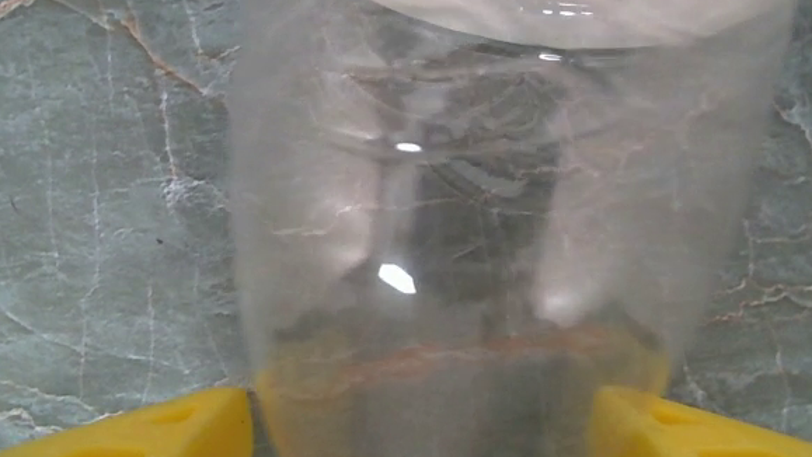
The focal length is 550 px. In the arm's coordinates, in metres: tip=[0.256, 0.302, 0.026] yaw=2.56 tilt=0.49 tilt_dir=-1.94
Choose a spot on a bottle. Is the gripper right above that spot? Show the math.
Bottle: at (505, 79)
Spot straight below the gripper: (426, 398)
Gap right in the picture ≈ 0.015 m
Gap up in the picture ≈ 0.060 m
Picture right, in the arm's axes = (cos(yaw), sin(yaw)) = (cos(2.56), sin(2.56)) = (-0.836, 0.549)
Picture up, in the arm's axes = (-sin(yaw), cos(yaw)) = (-0.549, -0.836)
Move = gap right × picture right + gap up × picture up = 0.015 × (-0.836, 0.549) + 0.060 × (-0.549, -0.836) = (-0.045, -0.042) m
Target = tip + move = (0.256, 0.302) + (-0.045, -0.042) = (0.211, 0.260) m
Length of the move = √((-0.045)² + (-0.042)²) = 0.062 m
Lined up (within 0.02 m)? 0.062 ≥ 0.02, so no
